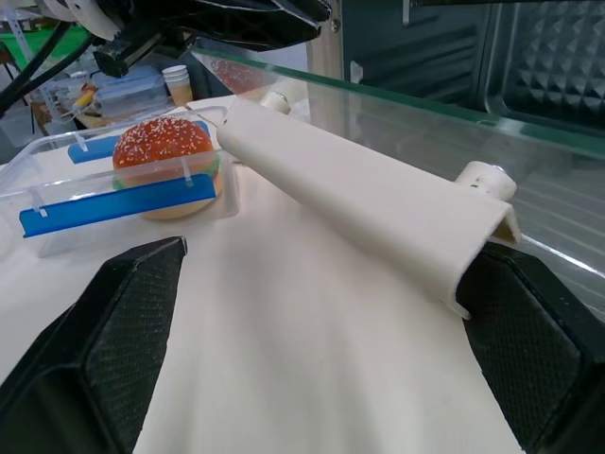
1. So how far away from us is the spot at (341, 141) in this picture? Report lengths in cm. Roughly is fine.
It's roughly 12cm from the lens.
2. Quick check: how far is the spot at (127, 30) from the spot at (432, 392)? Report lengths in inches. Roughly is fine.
9in or so.
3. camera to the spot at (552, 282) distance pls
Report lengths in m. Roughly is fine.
0.07m.
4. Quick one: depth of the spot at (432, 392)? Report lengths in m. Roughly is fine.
Approximately 0.17m.
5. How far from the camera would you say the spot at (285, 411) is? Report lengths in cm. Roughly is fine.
Its depth is about 18cm.
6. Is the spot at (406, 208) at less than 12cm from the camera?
Yes.
